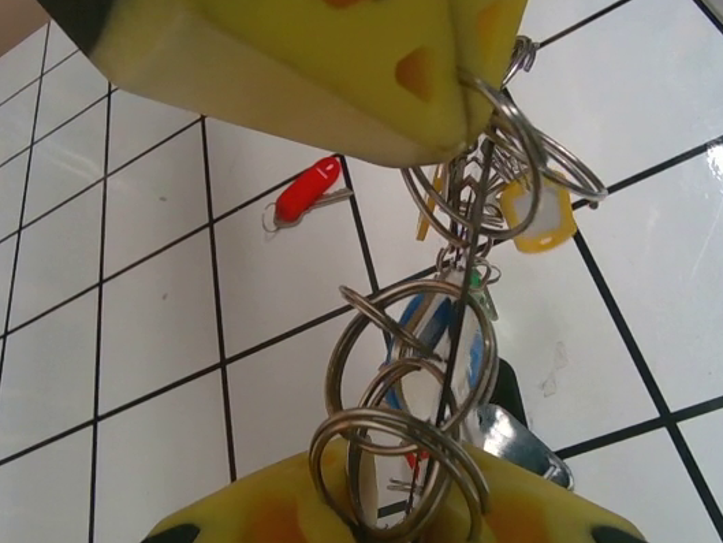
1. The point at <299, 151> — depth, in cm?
The point at <299, 151> sits about 34.6 cm away.
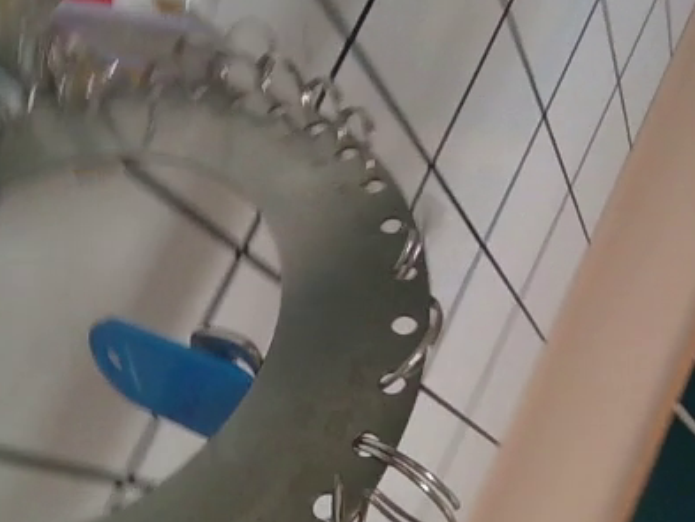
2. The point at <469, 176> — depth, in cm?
The point at <469, 176> sits about 41.8 cm away.
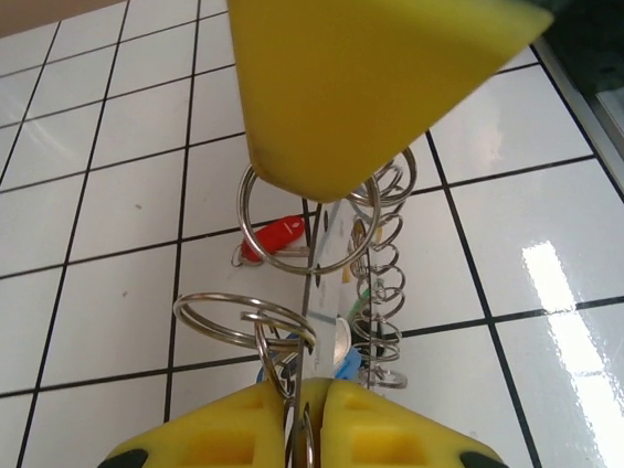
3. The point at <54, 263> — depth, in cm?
The point at <54, 263> sits about 34.8 cm away.
